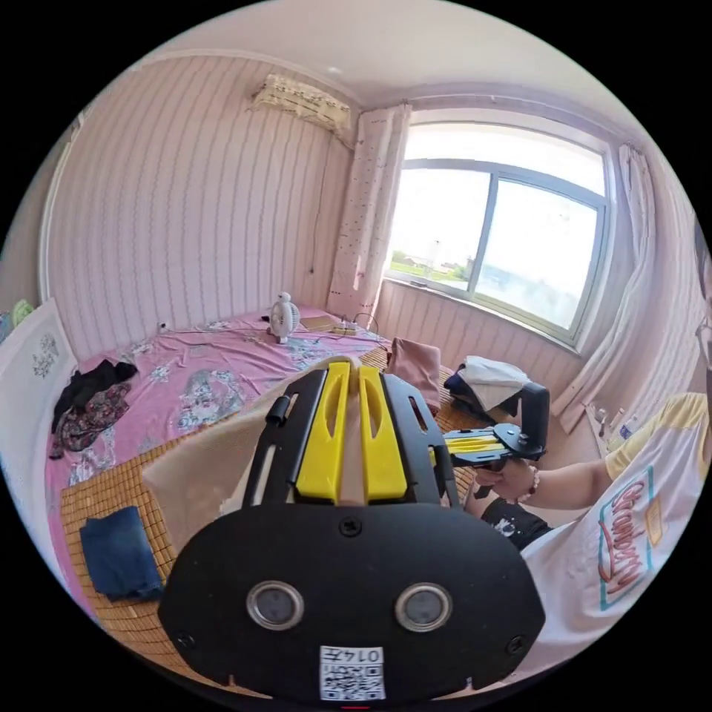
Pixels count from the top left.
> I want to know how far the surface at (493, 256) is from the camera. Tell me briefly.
It's about 1.64 m away.
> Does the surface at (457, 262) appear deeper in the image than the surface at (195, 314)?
Yes
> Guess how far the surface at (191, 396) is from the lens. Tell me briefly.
Around 0.81 m.
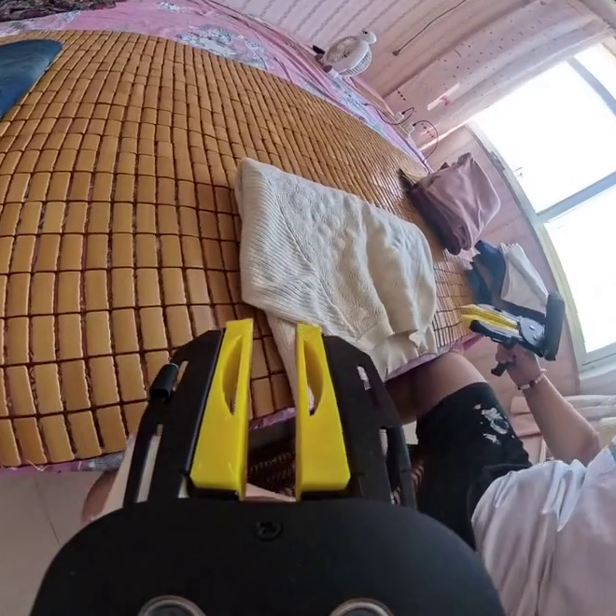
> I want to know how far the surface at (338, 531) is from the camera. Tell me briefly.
It's about 0.04 m away.
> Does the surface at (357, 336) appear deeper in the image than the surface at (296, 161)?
No
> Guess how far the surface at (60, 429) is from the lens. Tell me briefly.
Around 0.14 m.
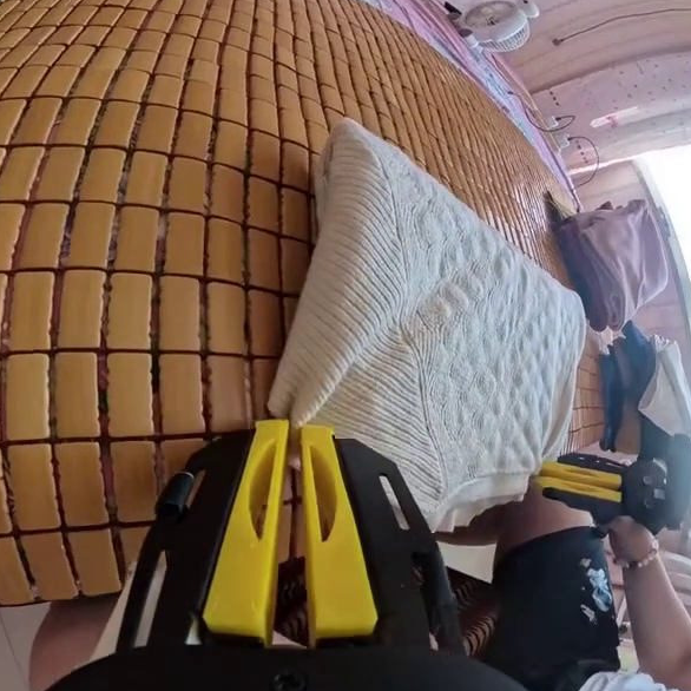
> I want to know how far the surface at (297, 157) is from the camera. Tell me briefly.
It's about 0.24 m away.
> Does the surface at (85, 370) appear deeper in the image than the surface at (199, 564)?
Yes
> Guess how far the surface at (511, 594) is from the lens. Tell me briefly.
Around 0.36 m.
